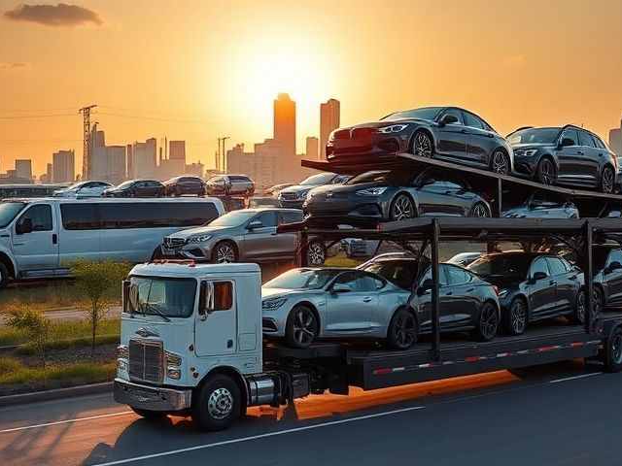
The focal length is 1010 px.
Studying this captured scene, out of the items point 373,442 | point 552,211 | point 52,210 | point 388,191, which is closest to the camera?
point 373,442

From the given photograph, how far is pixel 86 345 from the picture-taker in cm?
1933

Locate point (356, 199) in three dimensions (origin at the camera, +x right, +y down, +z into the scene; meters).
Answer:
(0.67, -0.50, 14.92)

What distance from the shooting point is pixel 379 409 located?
14.6 m

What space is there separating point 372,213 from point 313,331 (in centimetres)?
204

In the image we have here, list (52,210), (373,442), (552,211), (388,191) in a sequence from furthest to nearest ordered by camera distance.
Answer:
(52,210), (552,211), (388,191), (373,442)

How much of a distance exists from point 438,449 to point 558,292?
691 cm

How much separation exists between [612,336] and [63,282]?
1593cm

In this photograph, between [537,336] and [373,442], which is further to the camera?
[537,336]

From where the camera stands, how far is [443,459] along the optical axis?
11329 millimetres

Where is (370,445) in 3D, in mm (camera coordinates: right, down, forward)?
(720, 2557, 12141)

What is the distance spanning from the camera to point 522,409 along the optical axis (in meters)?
14.6

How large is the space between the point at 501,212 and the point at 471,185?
65 centimetres

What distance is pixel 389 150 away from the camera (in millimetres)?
15199

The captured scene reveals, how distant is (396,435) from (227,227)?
1617cm

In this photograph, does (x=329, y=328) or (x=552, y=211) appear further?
(x=552, y=211)

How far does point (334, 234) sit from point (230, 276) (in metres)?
3.12

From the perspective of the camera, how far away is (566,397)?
51.5 feet

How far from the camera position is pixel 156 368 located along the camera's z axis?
1288 centimetres

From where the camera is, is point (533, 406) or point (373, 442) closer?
point (373, 442)

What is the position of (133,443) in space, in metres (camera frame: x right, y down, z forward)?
(-2.16, 2.56, 12.36)

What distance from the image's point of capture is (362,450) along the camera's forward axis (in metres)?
11.8

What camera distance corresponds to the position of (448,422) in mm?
13569
